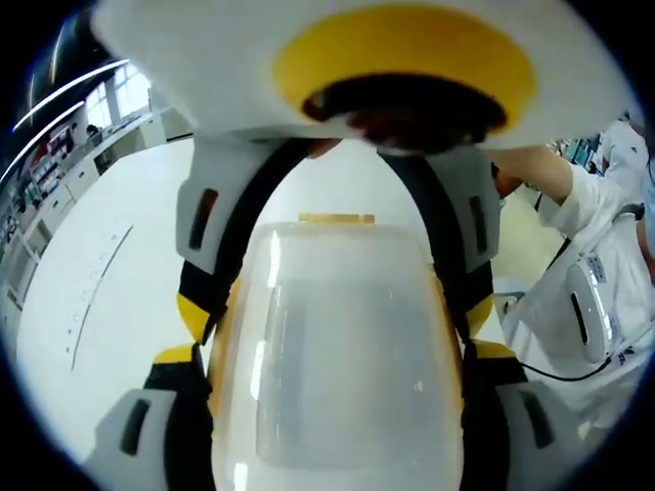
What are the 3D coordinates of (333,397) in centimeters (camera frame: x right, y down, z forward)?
(0.0, 12.4, 14.4)

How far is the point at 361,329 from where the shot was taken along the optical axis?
0.187 metres

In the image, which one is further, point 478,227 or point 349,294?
point 349,294

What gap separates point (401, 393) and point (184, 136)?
4.194m

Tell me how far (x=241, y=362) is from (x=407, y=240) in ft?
0.770

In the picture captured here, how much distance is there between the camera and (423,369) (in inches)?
6.24

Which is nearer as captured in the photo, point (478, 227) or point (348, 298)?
point (478, 227)

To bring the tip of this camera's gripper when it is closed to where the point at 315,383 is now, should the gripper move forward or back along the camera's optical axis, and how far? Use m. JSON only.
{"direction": "forward", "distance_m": 0.027}

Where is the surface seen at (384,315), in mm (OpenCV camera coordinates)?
(49, 69, 197)

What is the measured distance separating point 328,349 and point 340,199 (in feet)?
0.708

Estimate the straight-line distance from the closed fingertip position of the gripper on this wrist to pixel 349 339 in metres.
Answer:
0.068

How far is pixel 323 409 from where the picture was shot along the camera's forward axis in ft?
0.445

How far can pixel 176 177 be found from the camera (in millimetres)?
373

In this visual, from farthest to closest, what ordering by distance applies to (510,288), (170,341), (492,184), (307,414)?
(510,288) > (170,341) > (307,414) > (492,184)

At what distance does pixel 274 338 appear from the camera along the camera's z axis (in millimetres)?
176

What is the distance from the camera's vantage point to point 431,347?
0.567 ft

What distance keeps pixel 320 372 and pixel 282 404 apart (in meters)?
0.043

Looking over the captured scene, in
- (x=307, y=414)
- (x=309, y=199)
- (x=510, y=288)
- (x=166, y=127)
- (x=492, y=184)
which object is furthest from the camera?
(x=166, y=127)

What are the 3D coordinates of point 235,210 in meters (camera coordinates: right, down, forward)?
(-0.035, -0.012, 0.072)

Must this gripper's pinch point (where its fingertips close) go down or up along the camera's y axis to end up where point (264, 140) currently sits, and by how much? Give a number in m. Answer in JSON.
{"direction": "up", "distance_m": 0.083}

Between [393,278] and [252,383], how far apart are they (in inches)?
6.90

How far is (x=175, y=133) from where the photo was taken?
260.1cm

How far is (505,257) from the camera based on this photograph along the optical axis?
1.250 meters

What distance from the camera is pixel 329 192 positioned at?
0.330 m

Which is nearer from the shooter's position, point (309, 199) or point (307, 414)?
point (307, 414)

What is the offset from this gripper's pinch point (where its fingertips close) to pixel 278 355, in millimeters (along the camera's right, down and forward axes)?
(-45, 45, 41)

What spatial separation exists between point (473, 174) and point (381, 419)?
181 mm
